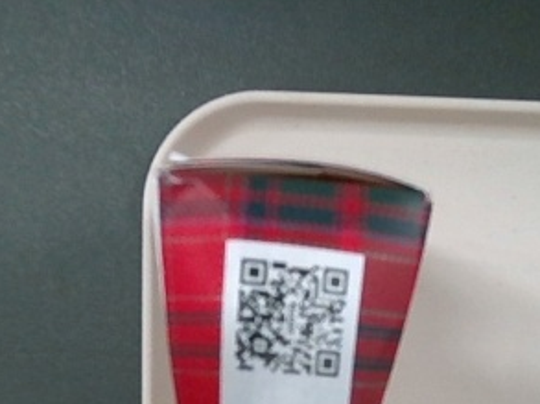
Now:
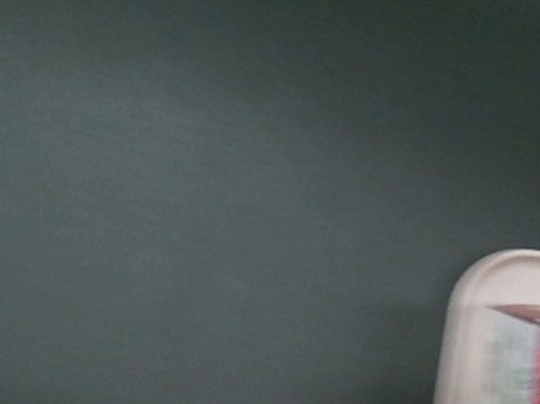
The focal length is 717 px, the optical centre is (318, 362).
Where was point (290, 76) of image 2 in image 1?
out of view
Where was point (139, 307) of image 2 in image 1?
out of view
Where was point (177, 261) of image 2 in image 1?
out of view
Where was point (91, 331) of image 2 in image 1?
out of view
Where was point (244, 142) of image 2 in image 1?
out of view
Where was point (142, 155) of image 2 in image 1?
out of view
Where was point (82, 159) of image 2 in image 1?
out of view
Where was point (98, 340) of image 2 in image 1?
out of view
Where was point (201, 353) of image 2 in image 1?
out of view
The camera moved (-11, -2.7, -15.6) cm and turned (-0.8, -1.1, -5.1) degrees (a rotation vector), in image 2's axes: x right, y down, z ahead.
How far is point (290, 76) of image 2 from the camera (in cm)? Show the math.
Match in image 1: out of view, so can't triangulate
Depth by eye ~ 36.9 cm
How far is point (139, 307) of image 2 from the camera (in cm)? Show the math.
Match in image 1: out of view, so can't triangulate
Depth by eye ~ 38.9 cm
